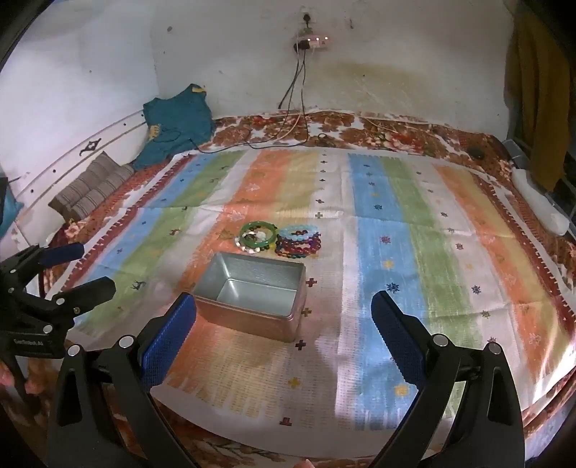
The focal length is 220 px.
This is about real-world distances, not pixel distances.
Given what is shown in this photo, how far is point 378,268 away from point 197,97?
126.1 cm

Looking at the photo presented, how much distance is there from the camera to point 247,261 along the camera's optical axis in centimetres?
33.4

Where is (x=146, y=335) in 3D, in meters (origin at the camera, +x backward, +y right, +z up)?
(-0.070, -0.057, -0.041)

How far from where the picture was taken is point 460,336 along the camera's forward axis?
0.798ft

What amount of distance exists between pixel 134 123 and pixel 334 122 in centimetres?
108.9

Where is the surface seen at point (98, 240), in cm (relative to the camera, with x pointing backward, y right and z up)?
(-46.5, -54.2, -1.4)

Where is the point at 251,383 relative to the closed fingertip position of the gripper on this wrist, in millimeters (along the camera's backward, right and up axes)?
(-98, -46, -146)

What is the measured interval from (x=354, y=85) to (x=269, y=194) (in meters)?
0.791

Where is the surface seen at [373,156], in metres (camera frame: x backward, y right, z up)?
(-0.727, 0.314, 0.285)

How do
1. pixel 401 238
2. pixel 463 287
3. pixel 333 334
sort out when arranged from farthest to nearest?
1. pixel 401 238
2. pixel 463 287
3. pixel 333 334

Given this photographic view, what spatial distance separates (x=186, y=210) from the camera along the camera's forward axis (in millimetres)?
536

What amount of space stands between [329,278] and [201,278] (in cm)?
20.3

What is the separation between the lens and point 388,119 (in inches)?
35.01

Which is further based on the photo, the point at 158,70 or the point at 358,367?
the point at 158,70

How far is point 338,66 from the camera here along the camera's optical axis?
0.822m

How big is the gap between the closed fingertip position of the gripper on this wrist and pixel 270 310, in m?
0.207

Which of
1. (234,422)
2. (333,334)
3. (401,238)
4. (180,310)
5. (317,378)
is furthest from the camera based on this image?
(401,238)

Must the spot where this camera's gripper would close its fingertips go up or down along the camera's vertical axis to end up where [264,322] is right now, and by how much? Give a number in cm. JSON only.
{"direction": "down", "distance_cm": 7.0}

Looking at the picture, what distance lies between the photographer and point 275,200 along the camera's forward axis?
54.8 cm

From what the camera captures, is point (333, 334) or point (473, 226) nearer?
point (333, 334)

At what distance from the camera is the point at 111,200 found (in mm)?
640

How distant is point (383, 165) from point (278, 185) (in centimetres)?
36.6

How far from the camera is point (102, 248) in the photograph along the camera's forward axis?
44.1 cm

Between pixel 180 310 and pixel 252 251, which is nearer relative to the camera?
pixel 180 310

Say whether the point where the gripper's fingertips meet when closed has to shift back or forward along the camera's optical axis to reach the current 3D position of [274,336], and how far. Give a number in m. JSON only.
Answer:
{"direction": "forward", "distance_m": 0.149}

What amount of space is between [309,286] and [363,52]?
1.082 metres

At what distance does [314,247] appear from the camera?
41.9 cm
